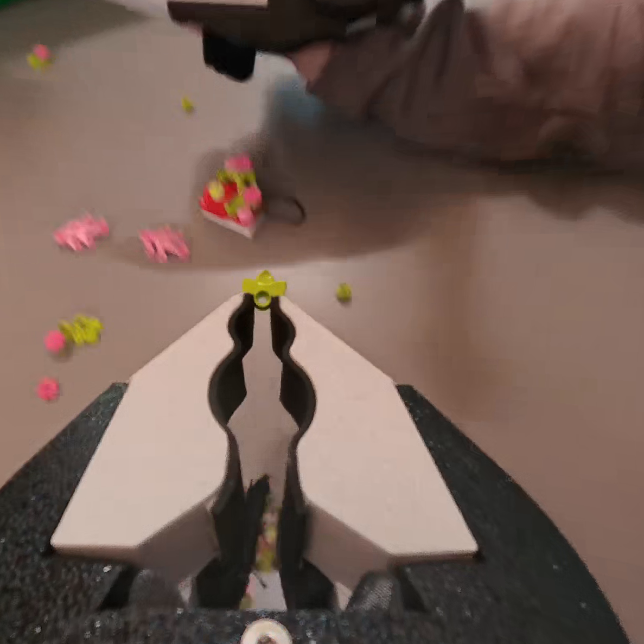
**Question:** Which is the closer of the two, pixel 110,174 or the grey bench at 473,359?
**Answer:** The grey bench at 473,359 is closer to the camera.

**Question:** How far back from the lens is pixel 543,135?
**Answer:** About 24.0 cm from the camera.

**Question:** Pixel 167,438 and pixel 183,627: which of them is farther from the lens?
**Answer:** I'd go with pixel 167,438.

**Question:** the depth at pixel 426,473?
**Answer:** Estimated at 7.8 cm.

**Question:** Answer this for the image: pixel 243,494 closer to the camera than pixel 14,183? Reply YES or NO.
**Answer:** YES

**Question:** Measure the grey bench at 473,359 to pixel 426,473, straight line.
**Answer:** My estimate is 14.1 cm.

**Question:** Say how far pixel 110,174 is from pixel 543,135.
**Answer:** 23.7 cm

